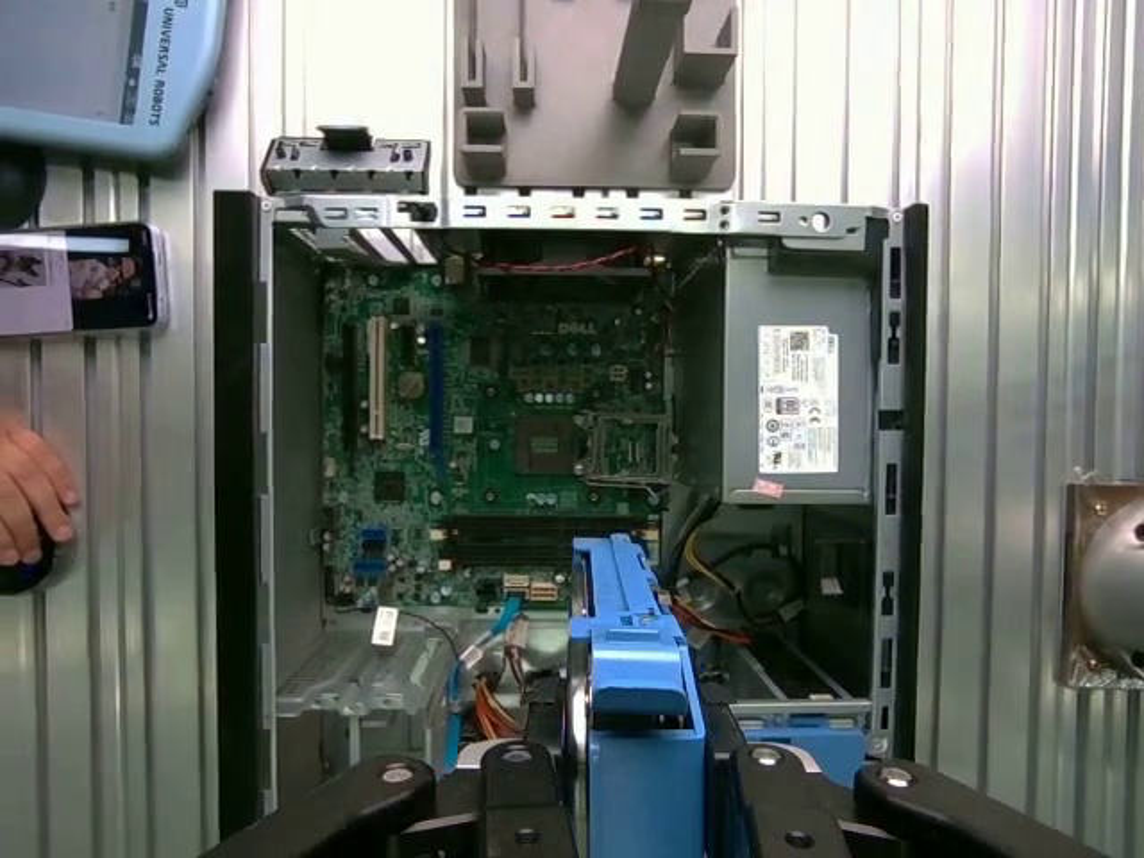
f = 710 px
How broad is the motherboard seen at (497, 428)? 245 millimetres
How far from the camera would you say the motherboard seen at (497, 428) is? 508 millimetres
